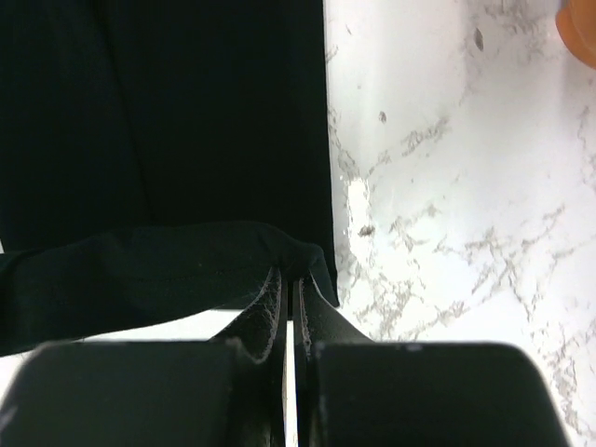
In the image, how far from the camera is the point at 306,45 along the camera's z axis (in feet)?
0.79

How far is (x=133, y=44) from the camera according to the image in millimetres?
243

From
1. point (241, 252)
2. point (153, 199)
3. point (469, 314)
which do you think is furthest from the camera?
point (469, 314)

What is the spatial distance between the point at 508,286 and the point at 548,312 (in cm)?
4.0

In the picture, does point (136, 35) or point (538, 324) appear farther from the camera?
point (538, 324)

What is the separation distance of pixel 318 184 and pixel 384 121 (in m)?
0.06

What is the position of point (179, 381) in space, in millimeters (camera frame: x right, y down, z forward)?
(-10, 14, 31)

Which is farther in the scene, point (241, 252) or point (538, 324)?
point (538, 324)

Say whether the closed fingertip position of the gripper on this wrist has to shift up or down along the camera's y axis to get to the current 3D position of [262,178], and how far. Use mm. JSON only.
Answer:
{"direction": "up", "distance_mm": 54}

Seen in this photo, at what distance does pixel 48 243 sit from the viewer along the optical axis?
0.27m

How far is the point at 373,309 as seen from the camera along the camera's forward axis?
289mm

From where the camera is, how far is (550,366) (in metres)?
0.30

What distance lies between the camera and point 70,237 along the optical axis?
27.0 cm

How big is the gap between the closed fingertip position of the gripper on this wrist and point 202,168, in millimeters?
143

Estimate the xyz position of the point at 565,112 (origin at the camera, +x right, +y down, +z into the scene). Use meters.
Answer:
(0.189, -0.079, 0.253)

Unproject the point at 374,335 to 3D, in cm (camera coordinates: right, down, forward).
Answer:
(6.4, 9.0, 29.4)

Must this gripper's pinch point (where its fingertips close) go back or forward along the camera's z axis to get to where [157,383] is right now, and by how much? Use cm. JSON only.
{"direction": "back", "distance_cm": 11.8}

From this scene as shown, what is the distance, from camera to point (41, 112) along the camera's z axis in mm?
254

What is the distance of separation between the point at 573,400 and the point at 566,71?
0.864 feet

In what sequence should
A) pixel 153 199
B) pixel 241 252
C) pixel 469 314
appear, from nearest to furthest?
pixel 241 252 → pixel 153 199 → pixel 469 314

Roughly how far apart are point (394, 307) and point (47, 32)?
317 mm

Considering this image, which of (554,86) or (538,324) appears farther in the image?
(538,324)

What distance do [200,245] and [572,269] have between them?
28.0cm

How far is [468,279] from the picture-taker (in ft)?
0.92

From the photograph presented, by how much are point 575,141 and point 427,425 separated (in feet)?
1.00

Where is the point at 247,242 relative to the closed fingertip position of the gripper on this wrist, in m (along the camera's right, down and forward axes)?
(-0.029, -0.009, 0.083)

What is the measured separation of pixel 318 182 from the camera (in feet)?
0.86
